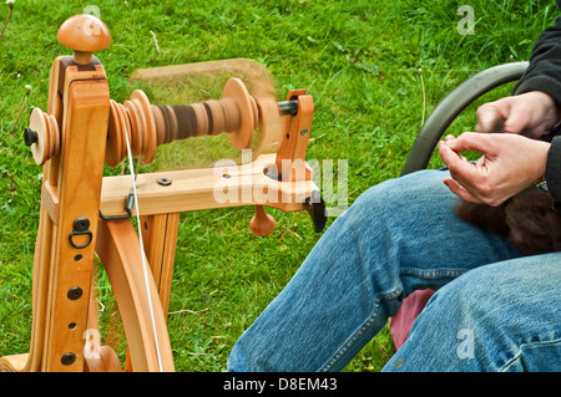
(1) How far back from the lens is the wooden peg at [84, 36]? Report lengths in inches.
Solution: ~44.0 in
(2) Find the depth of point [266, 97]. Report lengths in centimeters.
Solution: ~123.6 cm
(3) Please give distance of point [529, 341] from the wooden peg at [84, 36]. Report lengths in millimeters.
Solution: ~531 mm
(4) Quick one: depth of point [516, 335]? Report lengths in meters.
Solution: ~1.186 m
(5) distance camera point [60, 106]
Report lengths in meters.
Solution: ~1.169 m
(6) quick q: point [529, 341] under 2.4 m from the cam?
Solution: Yes
